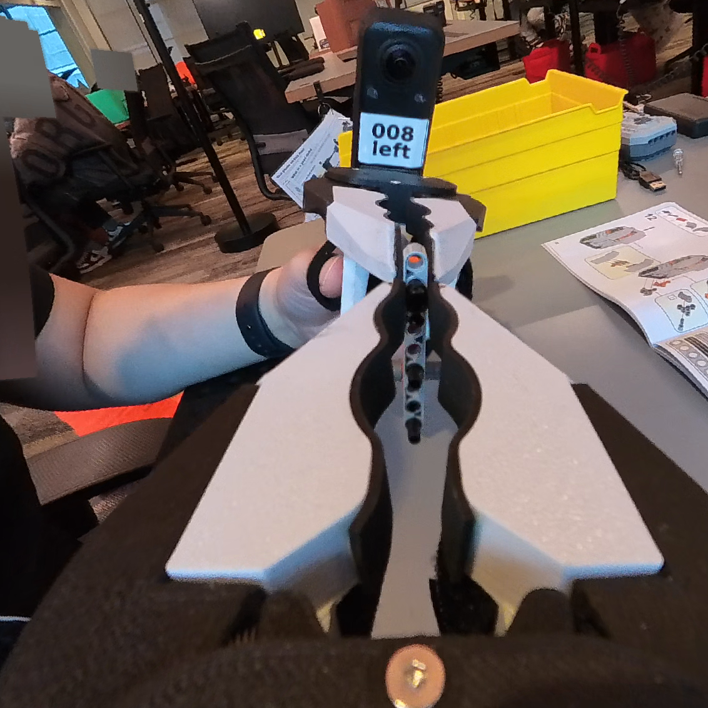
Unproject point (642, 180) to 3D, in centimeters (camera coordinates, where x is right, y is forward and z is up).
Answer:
(29.9, 47.5, 18.1)

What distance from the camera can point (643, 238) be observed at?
39.5cm

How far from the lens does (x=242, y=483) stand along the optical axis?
80 mm

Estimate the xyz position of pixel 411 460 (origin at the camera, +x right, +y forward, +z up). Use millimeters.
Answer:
(36, 297, -61)

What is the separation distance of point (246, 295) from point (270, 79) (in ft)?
5.796

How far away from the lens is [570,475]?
0.242 feet

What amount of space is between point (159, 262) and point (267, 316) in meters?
3.134

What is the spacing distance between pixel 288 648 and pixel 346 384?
0.048m

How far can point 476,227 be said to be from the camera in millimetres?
217

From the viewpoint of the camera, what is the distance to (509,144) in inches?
17.19

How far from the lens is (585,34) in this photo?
4.307 metres

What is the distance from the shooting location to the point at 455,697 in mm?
50

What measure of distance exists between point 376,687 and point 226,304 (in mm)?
338

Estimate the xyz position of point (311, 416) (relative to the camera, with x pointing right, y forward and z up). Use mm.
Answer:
(-7, 90, -10)

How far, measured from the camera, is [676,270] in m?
0.328

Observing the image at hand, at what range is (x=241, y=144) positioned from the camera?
507.0 centimetres
